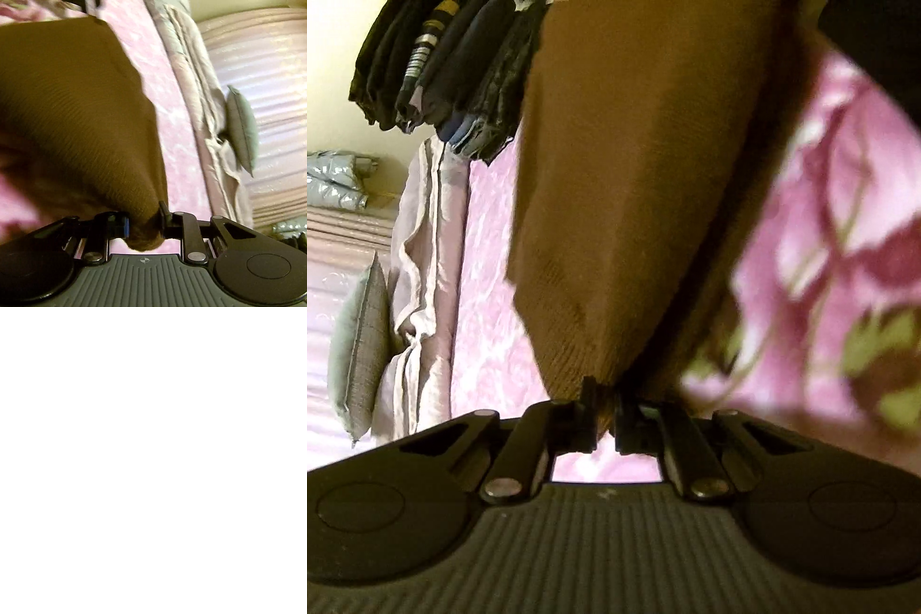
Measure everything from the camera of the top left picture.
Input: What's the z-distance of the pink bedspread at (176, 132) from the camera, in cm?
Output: 50.1 centimeters
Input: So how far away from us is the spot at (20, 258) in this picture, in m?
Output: 0.041 meters
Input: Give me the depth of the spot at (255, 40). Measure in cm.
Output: 121.8 centimeters
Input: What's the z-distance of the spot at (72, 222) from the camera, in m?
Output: 0.078 meters
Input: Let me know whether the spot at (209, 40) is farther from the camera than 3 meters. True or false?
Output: false
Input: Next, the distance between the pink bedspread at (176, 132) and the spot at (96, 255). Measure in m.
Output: 0.466 meters
